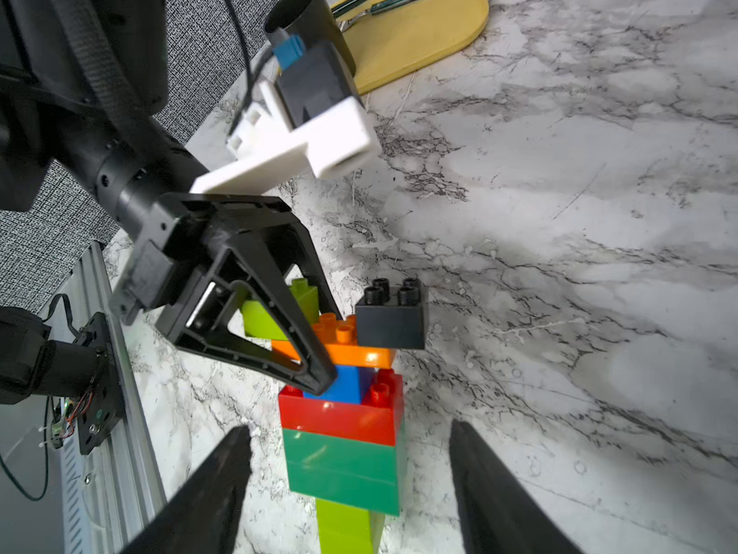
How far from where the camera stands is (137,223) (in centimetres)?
15.3

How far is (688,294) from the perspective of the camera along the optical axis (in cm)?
19.7

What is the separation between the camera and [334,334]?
0.157m

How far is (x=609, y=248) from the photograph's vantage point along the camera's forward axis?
0.730 feet

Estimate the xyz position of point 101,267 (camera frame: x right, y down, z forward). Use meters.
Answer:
(-0.499, -0.016, 0.548)

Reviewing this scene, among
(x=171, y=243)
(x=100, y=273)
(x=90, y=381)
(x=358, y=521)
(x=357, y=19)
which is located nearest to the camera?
(x=171, y=243)

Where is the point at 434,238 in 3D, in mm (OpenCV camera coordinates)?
(56, -32, 281)

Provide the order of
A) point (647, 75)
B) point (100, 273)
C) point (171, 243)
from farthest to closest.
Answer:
point (100, 273) → point (647, 75) → point (171, 243)

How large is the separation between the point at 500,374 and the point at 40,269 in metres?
0.811

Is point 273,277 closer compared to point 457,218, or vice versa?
point 273,277

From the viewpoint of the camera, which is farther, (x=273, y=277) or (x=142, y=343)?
(x=142, y=343)

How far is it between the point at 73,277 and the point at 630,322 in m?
0.845

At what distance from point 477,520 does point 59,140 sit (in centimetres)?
23.2

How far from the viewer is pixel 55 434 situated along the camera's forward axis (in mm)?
393

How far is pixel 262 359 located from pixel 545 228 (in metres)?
0.219

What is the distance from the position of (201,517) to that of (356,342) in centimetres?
8.9

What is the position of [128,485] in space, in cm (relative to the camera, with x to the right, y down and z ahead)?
(-25.7, 20.7, 32.2)

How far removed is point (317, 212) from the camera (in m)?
0.357

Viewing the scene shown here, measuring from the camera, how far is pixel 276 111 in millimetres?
143

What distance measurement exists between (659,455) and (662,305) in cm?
7.8

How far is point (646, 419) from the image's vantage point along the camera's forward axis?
7.30 inches

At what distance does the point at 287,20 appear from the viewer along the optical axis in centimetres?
38.3

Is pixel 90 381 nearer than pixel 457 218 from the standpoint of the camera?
No
